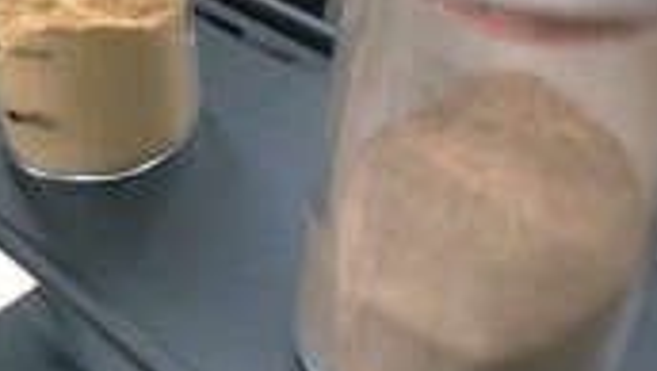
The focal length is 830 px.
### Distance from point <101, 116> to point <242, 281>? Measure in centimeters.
6.8cm.

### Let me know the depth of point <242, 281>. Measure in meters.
0.250m.

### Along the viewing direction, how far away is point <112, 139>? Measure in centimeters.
26.4cm.

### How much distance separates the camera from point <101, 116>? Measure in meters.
0.257m.

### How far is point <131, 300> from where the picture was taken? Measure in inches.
9.4in.

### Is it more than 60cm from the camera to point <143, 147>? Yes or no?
No.

